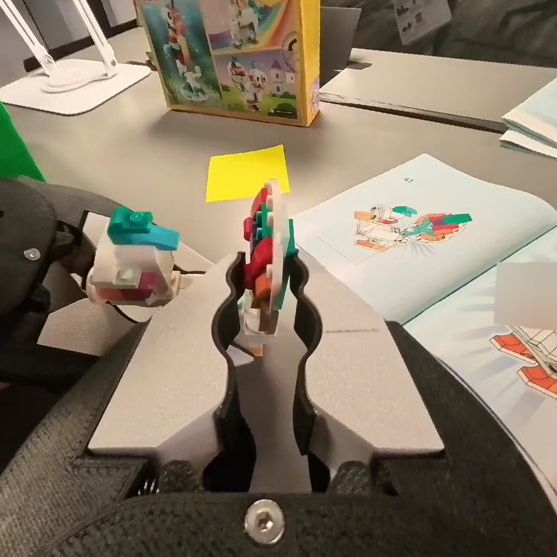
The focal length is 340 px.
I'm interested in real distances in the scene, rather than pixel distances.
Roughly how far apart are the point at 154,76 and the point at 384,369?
1.982 feet

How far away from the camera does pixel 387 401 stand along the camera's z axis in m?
0.073

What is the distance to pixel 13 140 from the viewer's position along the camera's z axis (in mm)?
285

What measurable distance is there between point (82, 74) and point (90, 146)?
0.238 meters

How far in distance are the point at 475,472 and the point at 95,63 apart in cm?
74.7

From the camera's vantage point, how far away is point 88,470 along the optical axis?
0.193ft

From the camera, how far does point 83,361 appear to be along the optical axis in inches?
5.38

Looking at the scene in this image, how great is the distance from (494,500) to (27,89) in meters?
0.732

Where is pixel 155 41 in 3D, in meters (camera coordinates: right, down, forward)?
(-0.138, -0.265, 0.385)

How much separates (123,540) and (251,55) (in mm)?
400

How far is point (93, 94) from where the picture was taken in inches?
19.50

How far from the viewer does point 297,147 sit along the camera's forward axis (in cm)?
35.9

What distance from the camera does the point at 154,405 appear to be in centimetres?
7.1

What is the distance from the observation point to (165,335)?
0.295ft

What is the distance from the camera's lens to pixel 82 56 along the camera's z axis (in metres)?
0.630

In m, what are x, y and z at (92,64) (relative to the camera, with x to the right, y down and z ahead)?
(-0.318, -0.363, 0.579)

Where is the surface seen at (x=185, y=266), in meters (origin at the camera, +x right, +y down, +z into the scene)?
(-0.050, -0.006, 0.181)
